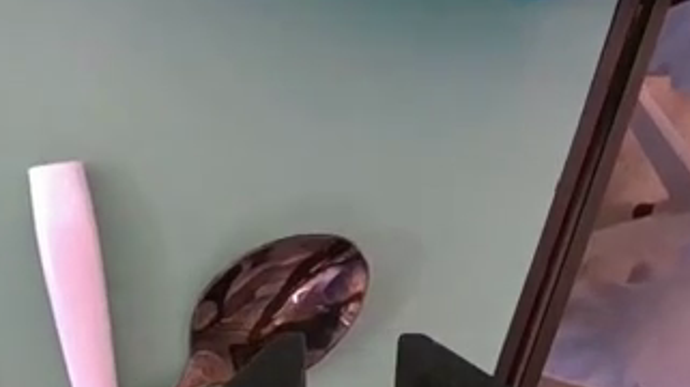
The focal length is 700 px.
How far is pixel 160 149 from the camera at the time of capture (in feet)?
0.619

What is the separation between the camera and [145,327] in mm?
188

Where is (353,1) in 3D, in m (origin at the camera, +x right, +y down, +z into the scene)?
(0.002, -0.056, 0.207)

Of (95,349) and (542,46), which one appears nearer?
(95,349)

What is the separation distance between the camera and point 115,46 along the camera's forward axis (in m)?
0.184

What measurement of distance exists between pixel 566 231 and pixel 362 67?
0.087 metres

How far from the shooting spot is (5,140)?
6.89 inches

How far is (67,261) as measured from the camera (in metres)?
0.173

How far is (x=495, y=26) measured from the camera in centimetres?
22.4

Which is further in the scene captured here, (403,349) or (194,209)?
(194,209)

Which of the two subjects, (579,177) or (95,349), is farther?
(579,177)

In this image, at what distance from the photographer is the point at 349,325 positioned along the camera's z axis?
19.5 centimetres

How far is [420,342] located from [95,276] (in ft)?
0.350

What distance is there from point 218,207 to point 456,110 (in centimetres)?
8.0

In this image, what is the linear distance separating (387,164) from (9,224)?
10.8 centimetres

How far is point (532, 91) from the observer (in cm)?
22.9

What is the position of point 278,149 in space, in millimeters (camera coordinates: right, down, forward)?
(-20, -12, 200)
